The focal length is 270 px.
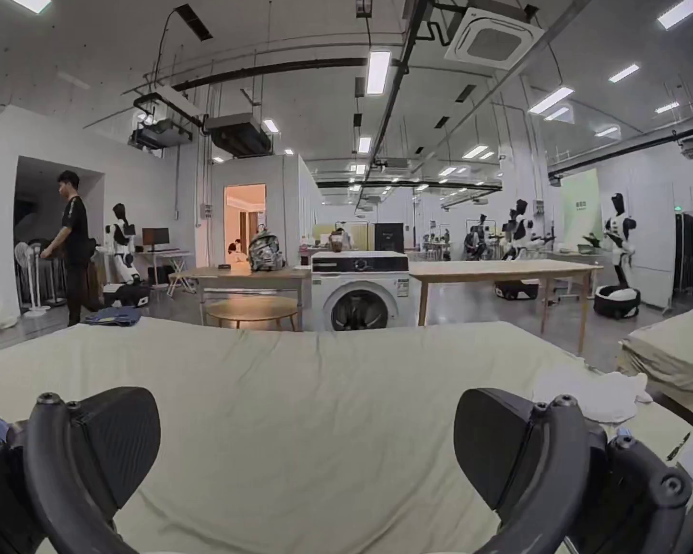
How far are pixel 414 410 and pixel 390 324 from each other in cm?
112.8

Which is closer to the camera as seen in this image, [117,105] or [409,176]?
[117,105]

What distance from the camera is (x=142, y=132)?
4.184 meters

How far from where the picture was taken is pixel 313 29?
4025 mm

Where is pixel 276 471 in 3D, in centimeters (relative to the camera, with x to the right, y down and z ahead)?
(-10.6, 33.9, 38.5)

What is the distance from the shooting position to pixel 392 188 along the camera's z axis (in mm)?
8178

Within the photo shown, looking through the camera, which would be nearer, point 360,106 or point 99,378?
point 99,378

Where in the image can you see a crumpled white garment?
(588,394)

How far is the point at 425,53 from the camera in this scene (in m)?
4.872

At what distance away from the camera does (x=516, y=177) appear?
5651 mm

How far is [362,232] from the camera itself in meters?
8.148

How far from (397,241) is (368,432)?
7923mm

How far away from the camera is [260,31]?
3.839m

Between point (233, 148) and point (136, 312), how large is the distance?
18.763 ft

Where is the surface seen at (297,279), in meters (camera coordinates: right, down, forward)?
(-0.310, 0.015, 1.716)

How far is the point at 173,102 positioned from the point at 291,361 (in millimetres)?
4910

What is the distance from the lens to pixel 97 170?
3.265 metres
